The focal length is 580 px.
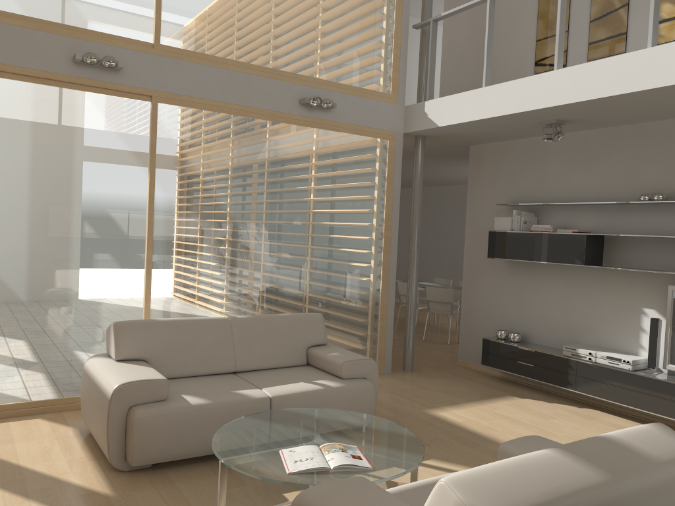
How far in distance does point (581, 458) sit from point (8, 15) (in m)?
4.80

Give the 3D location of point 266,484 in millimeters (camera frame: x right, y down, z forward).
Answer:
(-433, 1414, 3569)

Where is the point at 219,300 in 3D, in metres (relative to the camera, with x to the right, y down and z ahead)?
(-1.10, 0.44, 5.44)

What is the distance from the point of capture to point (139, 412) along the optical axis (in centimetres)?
358

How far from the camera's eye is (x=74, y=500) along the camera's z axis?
3249 millimetres

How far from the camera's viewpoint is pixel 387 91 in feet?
20.9

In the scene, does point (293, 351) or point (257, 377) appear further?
point (293, 351)

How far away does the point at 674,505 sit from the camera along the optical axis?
2.16 m

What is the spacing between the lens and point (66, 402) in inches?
188

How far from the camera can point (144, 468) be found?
3713 mm

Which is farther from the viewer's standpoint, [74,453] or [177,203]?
[177,203]

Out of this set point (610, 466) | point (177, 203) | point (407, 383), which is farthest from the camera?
point (407, 383)

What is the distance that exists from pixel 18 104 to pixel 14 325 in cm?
171

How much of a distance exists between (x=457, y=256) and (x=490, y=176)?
581cm

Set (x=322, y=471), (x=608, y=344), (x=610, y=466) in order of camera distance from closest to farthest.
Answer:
(x=610, y=466)
(x=322, y=471)
(x=608, y=344)

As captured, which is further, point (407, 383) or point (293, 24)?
point (407, 383)

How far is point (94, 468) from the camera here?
3.69 m

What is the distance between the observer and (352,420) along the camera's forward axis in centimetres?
372

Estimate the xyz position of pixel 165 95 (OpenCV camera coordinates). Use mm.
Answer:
(-1491, -1360, 5057)

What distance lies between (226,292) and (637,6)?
15.3 feet

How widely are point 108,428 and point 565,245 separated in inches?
171

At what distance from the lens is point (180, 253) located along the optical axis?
5213mm

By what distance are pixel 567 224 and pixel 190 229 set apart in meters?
3.76
